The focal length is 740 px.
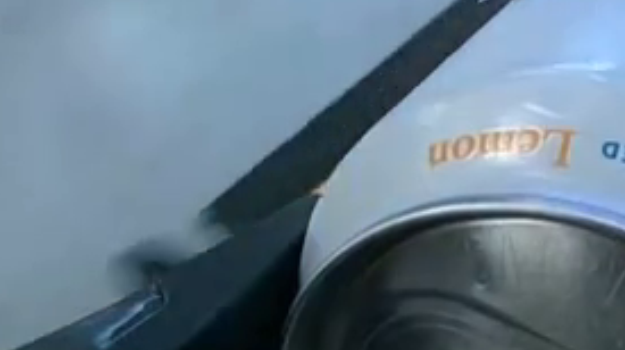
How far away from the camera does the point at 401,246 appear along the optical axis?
72mm

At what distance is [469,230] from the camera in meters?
0.068

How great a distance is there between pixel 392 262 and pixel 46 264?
150.6cm

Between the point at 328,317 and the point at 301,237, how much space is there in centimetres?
1.7

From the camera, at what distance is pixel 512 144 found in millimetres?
68

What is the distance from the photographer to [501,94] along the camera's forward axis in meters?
0.073

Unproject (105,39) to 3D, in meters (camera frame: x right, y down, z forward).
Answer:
(-0.404, -0.277, 1.586)

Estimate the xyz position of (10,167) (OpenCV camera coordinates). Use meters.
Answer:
(-0.564, -0.022, 1.576)

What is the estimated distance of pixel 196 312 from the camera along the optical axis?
0.246 ft

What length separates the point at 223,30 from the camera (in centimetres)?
150.1

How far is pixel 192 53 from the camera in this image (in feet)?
4.959

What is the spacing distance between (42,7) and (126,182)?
1.503 ft

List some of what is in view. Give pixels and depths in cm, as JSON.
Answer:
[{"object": "lemon soda can", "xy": [596, 267], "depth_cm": 6.4}]

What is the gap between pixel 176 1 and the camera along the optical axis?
155.6 cm

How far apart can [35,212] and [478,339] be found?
155.1cm
